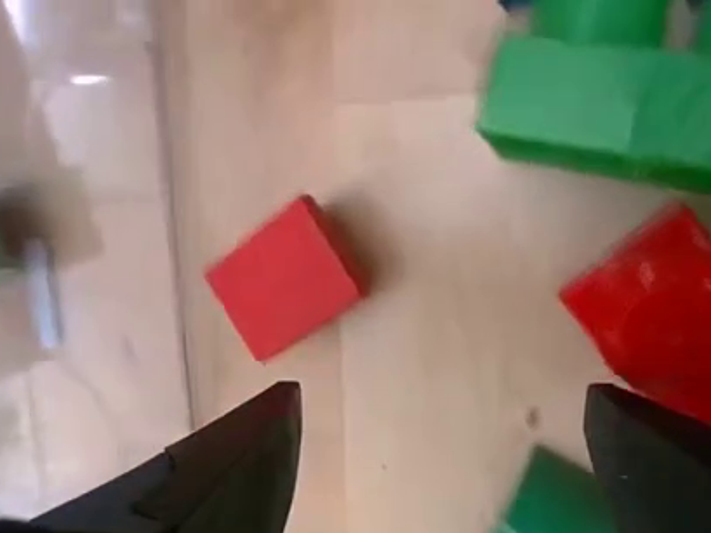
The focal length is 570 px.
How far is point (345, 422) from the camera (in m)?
0.173
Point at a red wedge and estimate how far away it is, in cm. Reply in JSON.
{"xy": [706, 348], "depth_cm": 10.8}
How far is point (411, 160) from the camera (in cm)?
14.8
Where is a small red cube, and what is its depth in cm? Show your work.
Location: (284, 276)
Edges: (228, 318), (346, 237)
Apparent size = √((346 - 228)² + (318 - 237)²) = 143 px
Real size ≈ 3.9 cm
Depth = focal length × real size / apparent size = 570 × 3.9 / 143 = 15.5 cm
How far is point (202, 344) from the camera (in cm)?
18.5
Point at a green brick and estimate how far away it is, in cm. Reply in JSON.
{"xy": [685, 113], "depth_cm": 9.6}
